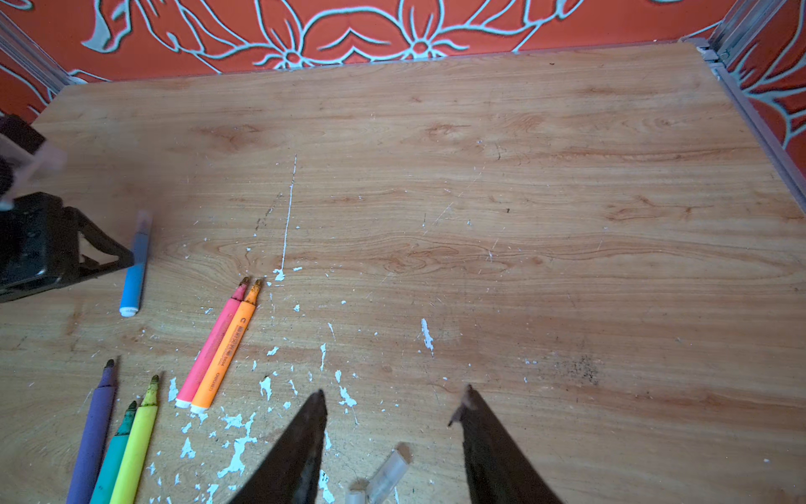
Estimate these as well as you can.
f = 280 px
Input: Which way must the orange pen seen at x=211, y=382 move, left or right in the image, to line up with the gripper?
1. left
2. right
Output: 2
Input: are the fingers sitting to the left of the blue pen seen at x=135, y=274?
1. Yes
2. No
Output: 2
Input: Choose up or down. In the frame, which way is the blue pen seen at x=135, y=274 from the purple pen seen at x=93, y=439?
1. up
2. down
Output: 1
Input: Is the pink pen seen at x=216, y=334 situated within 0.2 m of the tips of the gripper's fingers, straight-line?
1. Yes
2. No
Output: 2
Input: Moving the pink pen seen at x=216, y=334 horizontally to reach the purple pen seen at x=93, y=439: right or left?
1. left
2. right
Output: 1
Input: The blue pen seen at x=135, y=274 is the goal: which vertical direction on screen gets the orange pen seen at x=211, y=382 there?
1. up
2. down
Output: 1
